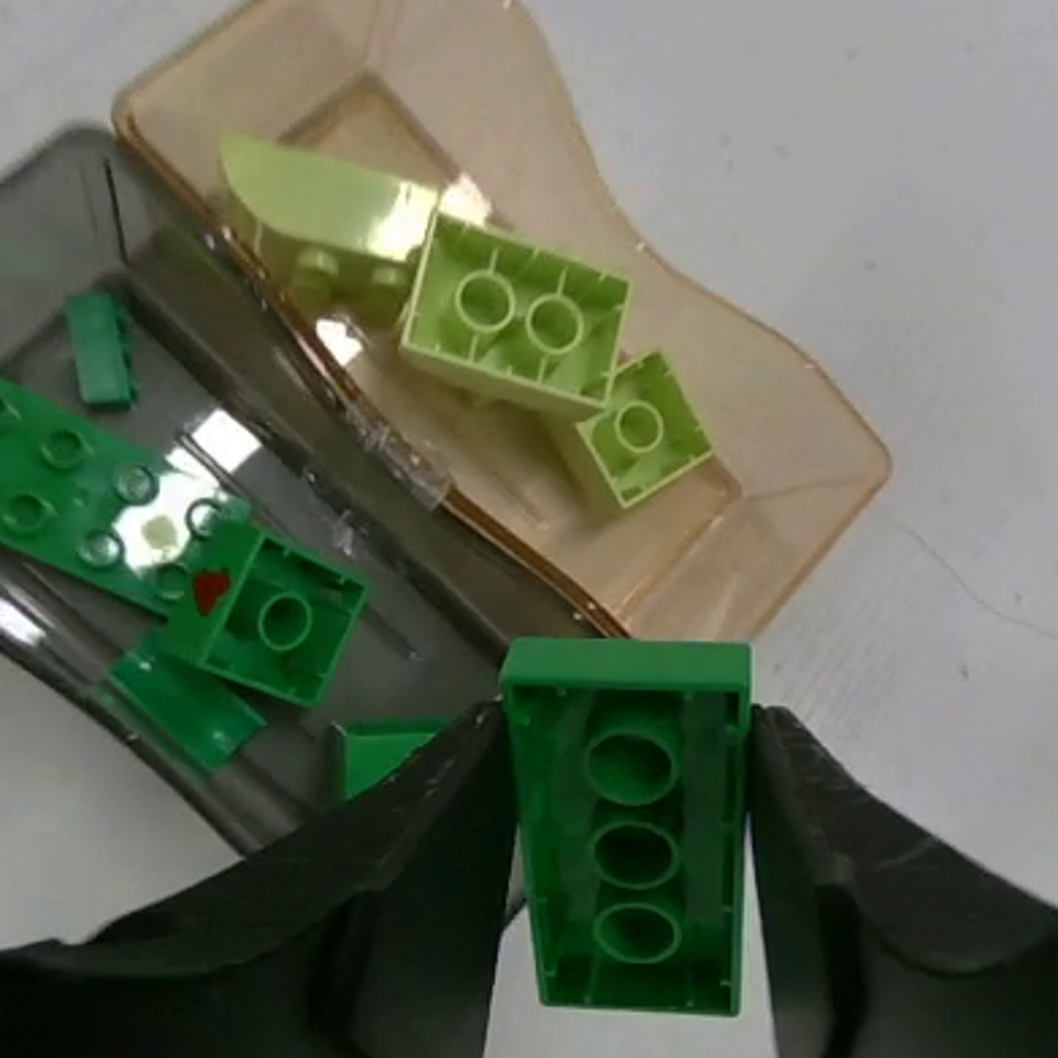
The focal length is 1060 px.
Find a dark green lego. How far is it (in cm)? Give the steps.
Pixel: (266, 621)
Endpoints: (194, 581), (340, 651)
Size in pixels = sqrt((340 - 194)**2 + (651 - 581)**2) = 162 px
True size ~ 3.5 cm
Distance from the camera = focal length * true size / size in pixels = 1060 * 3.5 / 162 = 22.9 cm
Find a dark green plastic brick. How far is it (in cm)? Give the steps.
Pixel: (20, 472)
Endpoints: (38, 560), (102, 429)
Size in pixels = sqrt((102 - 38)**2 + (560 - 429)**2) = 146 px
True size ~ 3.1 cm
Distance from the camera = focal length * true size / size in pixels = 1060 * 3.1 / 146 = 22.5 cm
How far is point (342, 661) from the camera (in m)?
0.261
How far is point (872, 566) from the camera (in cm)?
32.6
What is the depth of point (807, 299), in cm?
31.7
